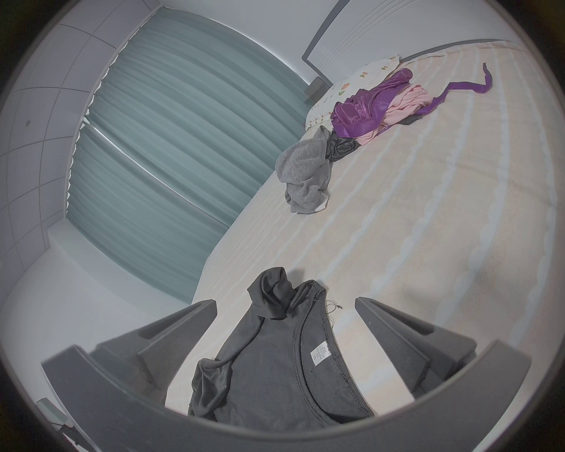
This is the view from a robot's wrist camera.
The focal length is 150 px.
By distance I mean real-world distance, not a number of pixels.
Operator: Report the point-to-point distance between the point at <242, 151> and the point at <194, 234>.
Robot: Approx. 3.5 feet
Operator: Quick sanity check: the point at <194, 234> more than 10 feet out from the camera? Answer yes or no.
Robot: No
Operator: I want to know how far the point at <242, 151> is from the camera.
Robot: Approx. 4.4 feet
Operator: i need the depth for the point at <381, 152>
Robot: Approx. 0.9 feet
Operator: what is distance of the point at <350, 151> to the camera
Robot: Approx. 1.2 feet
Operator: What distance is the point at <345, 209> from the camera at?
Robot: Approx. 0.9 feet
Operator: Along the viewing direction, how far away is the point at <243, 168>?
Robot: Approx. 4.7 feet
Operator: Distance from the point at <345, 209> to the point at <350, 151>?
Robot: Approx. 0.7 feet
